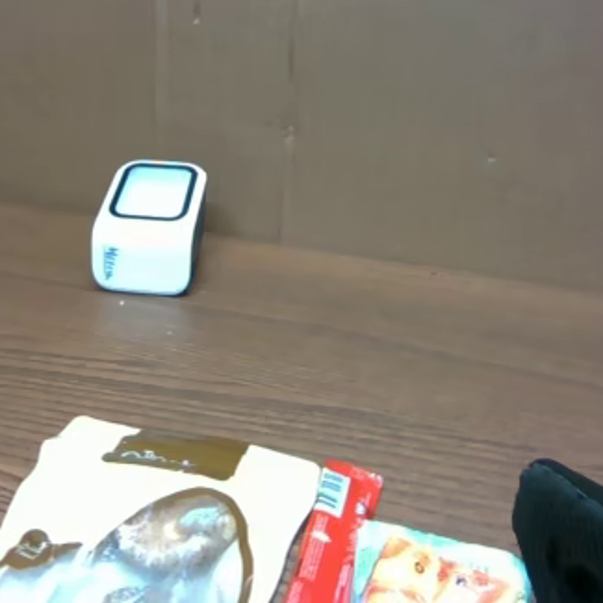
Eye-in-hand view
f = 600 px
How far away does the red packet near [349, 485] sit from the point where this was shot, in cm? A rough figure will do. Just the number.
33
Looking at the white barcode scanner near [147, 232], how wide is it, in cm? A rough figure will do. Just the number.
9
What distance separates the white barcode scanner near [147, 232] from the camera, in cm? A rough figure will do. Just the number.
52
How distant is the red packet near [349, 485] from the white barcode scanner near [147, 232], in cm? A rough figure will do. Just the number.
27
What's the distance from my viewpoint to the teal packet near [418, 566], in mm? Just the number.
237
